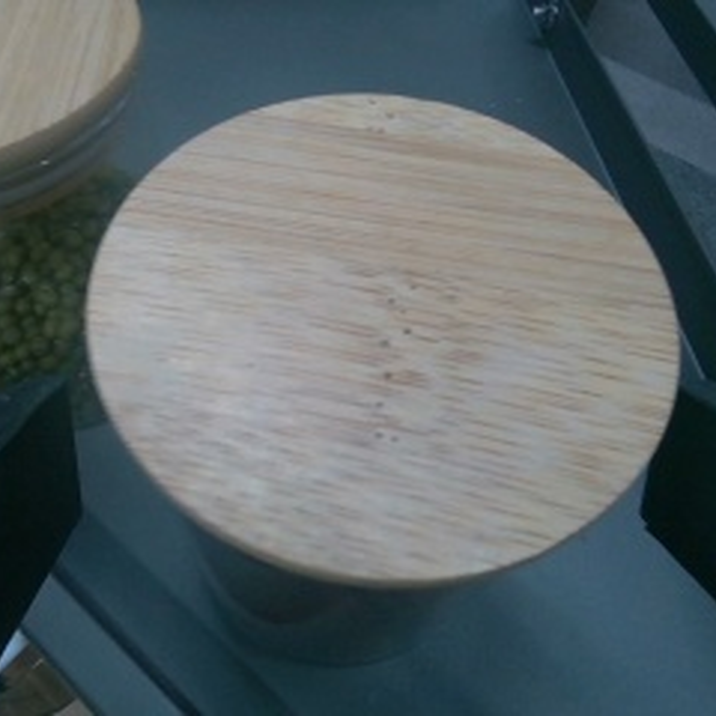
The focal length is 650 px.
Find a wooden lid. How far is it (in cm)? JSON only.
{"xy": [386, 326], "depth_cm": 7.0}
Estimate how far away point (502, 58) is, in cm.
23.2
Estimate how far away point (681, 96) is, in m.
1.379
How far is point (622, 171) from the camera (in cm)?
19.7
